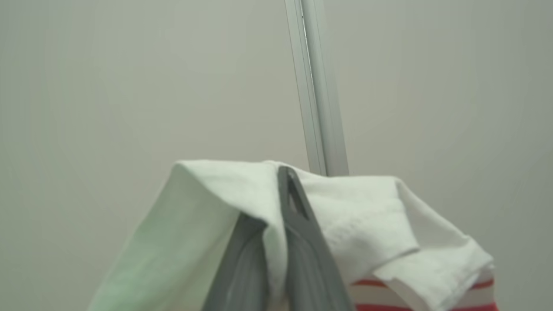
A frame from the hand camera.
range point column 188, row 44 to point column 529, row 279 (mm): 798
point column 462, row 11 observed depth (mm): 592
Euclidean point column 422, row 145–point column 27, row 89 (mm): 647
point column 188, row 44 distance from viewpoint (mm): 473
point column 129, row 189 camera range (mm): 415
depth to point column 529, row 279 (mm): 554
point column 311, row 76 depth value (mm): 521
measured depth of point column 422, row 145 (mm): 534
